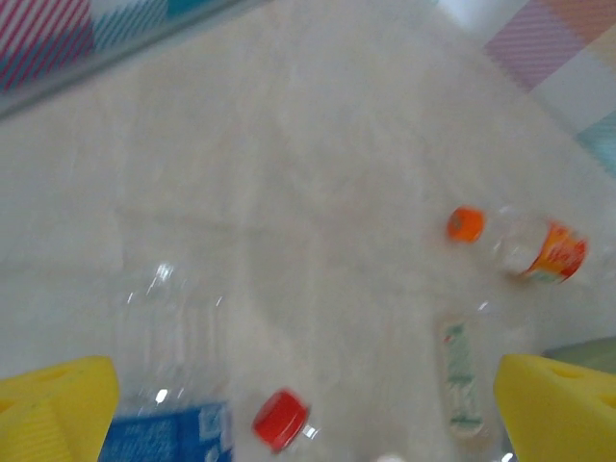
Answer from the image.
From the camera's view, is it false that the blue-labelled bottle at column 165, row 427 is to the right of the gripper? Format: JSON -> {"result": "yes"}
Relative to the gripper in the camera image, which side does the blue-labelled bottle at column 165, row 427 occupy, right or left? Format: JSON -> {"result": "left"}
